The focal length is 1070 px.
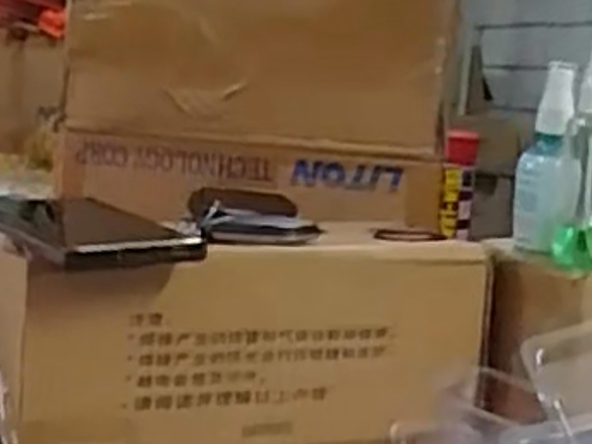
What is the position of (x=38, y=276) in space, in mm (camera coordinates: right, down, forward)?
(-136, 29, 574)

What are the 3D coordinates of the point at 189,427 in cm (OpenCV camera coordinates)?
(-6.0, 11.6, 61.8)

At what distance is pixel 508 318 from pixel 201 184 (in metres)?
0.33

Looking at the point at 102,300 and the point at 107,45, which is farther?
the point at 107,45

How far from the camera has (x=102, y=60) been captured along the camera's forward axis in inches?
35.98

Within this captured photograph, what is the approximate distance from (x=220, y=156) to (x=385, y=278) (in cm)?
28.3

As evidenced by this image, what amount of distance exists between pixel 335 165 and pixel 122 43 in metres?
0.22

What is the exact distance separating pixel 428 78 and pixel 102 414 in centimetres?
42.6

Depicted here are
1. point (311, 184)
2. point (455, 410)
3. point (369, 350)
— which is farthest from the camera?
point (311, 184)

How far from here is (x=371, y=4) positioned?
882mm

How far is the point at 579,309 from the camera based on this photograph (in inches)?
24.42

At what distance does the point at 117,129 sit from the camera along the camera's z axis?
91.7cm

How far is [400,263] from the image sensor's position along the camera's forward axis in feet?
2.17

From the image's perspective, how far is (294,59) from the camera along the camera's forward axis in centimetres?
94.3

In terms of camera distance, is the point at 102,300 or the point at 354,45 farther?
the point at 354,45

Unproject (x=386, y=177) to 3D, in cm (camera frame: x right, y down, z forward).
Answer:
(7.5, -3.7, 88.0)

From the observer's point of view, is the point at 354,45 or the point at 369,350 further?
the point at 354,45

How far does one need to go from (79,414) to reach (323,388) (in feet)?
0.47

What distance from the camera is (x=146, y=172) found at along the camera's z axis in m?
0.91

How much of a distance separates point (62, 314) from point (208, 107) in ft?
1.12

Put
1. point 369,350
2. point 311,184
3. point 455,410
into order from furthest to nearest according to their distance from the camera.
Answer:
point 311,184, point 369,350, point 455,410

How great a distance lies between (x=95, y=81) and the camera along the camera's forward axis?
91.7 centimetres

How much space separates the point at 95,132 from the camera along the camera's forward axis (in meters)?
0.92
